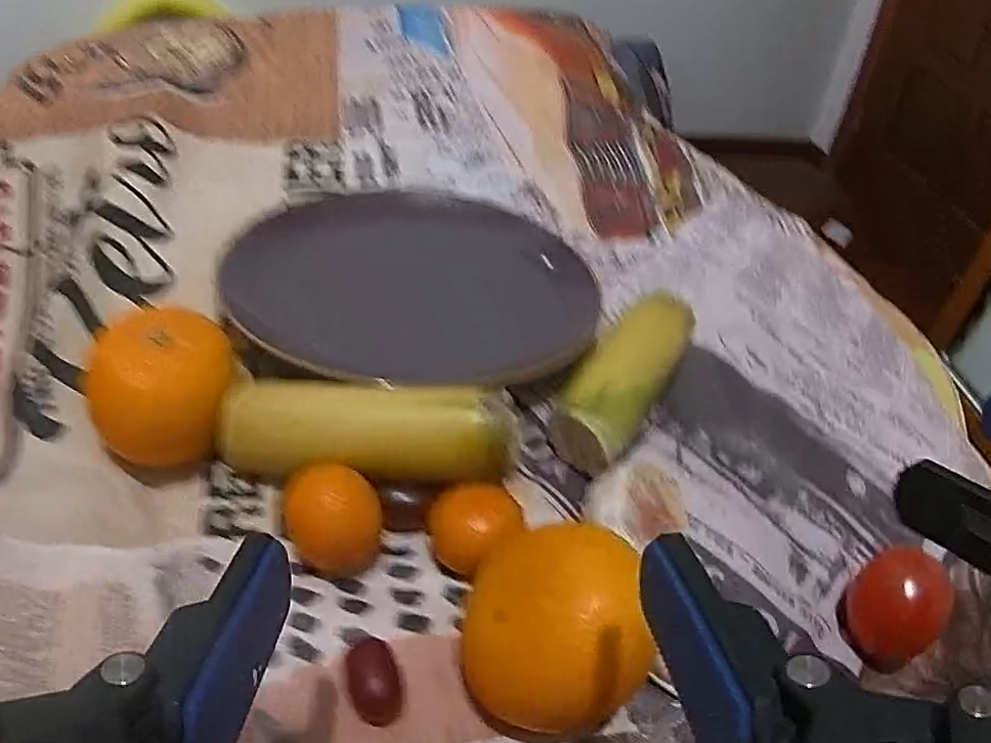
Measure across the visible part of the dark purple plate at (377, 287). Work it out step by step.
Actual size ≈ 19.1 cm
Edges: (217, 285), (598, 290)
Size in pixels = √((598 − 217)² + (290 − 285)²) = 381 px
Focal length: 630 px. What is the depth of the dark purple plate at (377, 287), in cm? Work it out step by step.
Depth = focal length × actual size ÷ size in pixels = 630 × 19.1 ÷ 381 = 31.6 cm
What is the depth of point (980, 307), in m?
1.01
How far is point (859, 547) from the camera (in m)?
0.24
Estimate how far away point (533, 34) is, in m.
0.56
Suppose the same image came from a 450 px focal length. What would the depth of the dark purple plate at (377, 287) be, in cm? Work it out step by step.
Depth = focal length × actual size ÷ size in pixels = 450 × 19.1 ÷ 381 = 22.6 cm
